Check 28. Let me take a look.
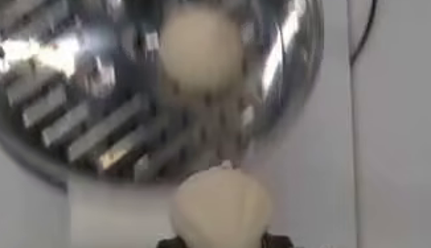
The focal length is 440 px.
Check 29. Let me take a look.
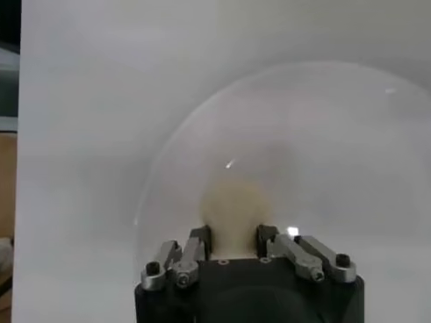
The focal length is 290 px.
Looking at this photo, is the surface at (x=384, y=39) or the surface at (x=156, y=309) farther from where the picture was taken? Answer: the surface at (x=384, y=39)
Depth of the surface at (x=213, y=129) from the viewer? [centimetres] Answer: About 25 centimeters from the camera.
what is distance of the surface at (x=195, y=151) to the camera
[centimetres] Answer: I'd estimate 25 centimeters.
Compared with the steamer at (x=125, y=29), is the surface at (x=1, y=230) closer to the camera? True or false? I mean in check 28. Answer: false
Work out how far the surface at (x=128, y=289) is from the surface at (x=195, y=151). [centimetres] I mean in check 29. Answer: Estimated: 14 centimeters.
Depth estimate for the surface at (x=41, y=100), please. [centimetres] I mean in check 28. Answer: Its depth is about 35 centimeters.
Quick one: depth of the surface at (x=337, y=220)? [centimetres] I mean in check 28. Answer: The depth is 57 centimeters.
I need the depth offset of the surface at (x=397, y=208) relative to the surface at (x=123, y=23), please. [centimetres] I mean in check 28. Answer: The surface at (x=397, y=208) sits 21 centimeters further back.
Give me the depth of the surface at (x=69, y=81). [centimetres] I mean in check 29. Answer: 26 centimeters or so.
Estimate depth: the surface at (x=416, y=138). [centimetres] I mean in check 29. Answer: It's 25 centimeters away.
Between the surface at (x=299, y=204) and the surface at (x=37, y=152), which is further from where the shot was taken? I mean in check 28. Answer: I think the surface at (x=299, y=204).
